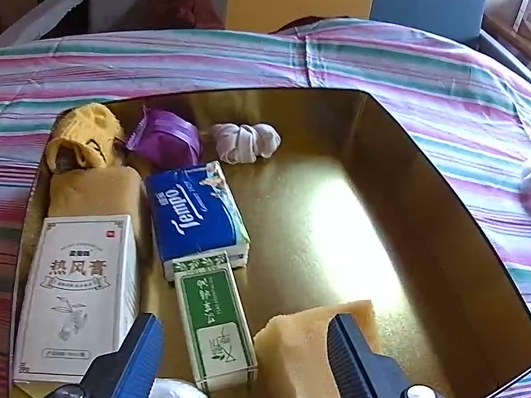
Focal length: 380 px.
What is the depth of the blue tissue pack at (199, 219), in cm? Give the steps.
Real size ~ 5.4 cm
Edges: (153, 228), (239, 212)
Size in pixels = sqrt((239 - 153)**2 + (228 - 212)**2) = 87 px
Distance = focal length * real size / size in pixels = 380 * 5.4 / 87 = 23.6 cm
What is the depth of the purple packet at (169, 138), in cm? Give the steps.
Real size ~ 4.2 cm
Edges: (153, 166), (182, 118)
Size in pixels = sqrt((182 - 153)**2 + (166 - 118)**2) = 56 px
Distance = focal length * real size / size in pixels = 380 * 4.2 / 56 = 28.5 cm
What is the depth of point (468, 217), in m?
0.23
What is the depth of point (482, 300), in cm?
21.4
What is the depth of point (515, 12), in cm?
107.2
